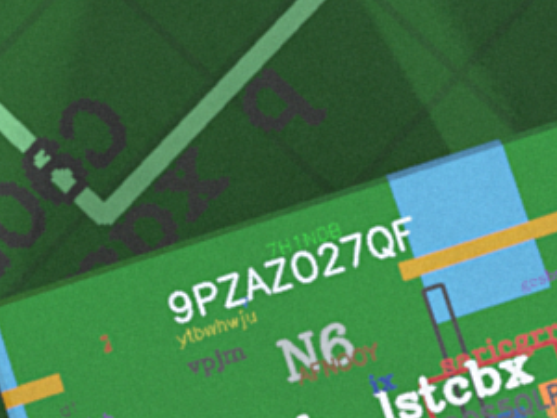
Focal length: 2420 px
Give the 3D distance separating point <387, 21> and the box at pixel <398, 344>. [inches] Answer in JSON.

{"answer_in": 7.5}

What's the distance between point <153, 184> and point <156, 246> (inches)? Answer in JSON.

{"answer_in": 0.5}

Given point <153, 184> and the box at pixel <398, 344>, return the one farther from the camera. Answer in JSON.

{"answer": "point <153, 184>"}

How far is point <470, 95> from where the picture was taken (inches)? Answer in JSON.

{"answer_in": 18.8}

How far does the camera sit from point <387, 21> (inches)? Answer in JSON.

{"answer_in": 18.7}

